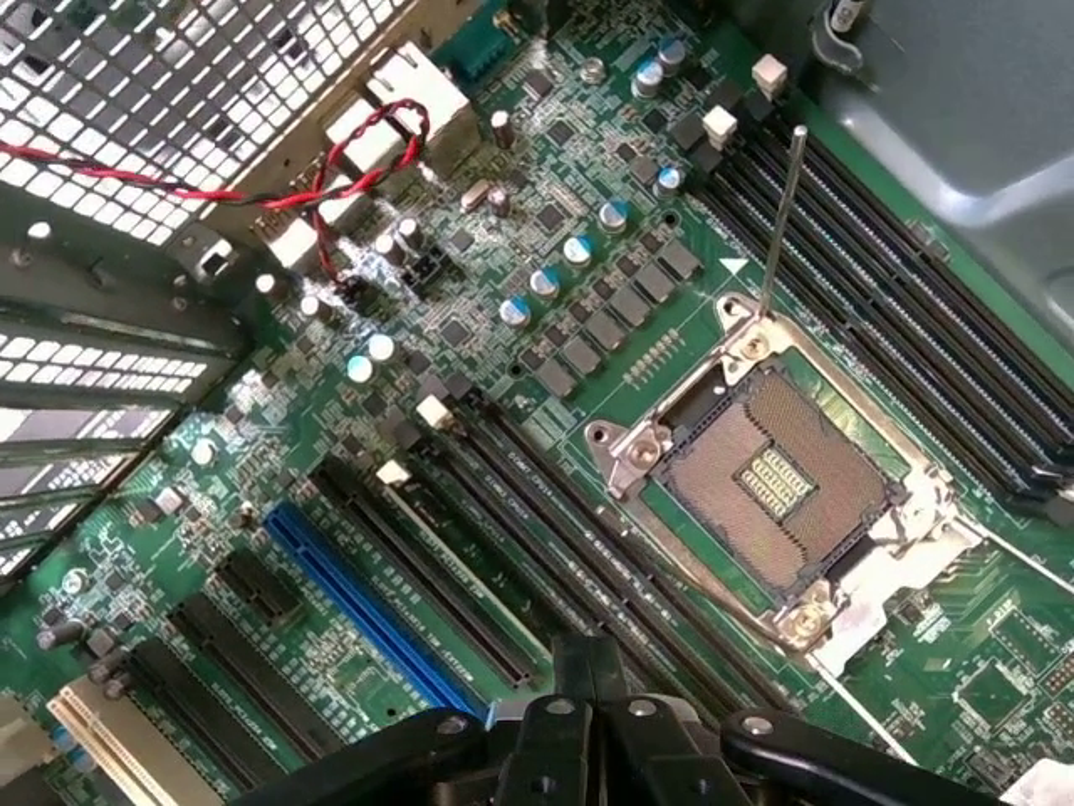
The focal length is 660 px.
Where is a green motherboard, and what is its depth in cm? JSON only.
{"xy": [554, 304], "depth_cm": 20.5}
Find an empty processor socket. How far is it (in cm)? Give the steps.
Position in the image: (779, 494)
Edge pixels: (709, 415), (845, 552)
Size in the image = √((845 − 709)² + (552 − 415)²) = 193 px
Physical size ≈ 5.8 cm
Distance = focal length × physical size ÷ size in the image = 660 × 5.8 ÷ 193 = 19.8 cm
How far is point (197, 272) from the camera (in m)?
0.18
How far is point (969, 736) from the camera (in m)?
0.20
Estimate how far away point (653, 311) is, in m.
0.20
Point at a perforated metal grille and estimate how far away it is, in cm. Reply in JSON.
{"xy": [185, 84], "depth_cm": 13.6}
